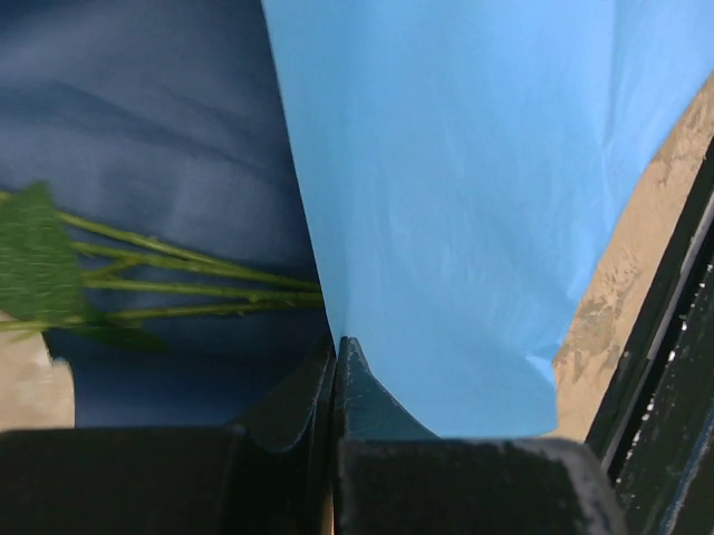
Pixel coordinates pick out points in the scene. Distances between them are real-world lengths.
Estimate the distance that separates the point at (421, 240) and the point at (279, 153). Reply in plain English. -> They're about 0.092 metres apart.
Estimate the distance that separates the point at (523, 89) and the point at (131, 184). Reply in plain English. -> They're about 0.219 metres apart.
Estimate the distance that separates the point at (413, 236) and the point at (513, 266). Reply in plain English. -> They're about 0.069 metres apart.
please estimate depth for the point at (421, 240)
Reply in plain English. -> Roughly 0.250 metres.
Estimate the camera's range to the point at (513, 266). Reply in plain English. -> I'd say 0.268 metres.
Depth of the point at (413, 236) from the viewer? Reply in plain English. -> It's 0.249 metres away.
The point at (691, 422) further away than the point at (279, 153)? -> Yes
